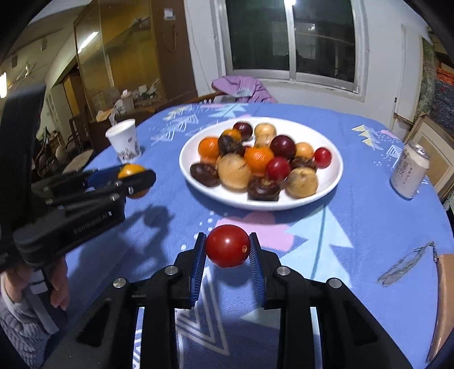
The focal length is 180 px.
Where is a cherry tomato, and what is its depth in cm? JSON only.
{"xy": [227, 243], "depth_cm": 10.4}
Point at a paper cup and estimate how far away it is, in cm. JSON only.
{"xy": [122, 135], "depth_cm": 29.4}
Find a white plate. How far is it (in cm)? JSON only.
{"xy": [328, 176], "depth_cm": 22.5}
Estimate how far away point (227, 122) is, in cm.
34.6
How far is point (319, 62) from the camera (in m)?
0.923
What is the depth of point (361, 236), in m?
0.167
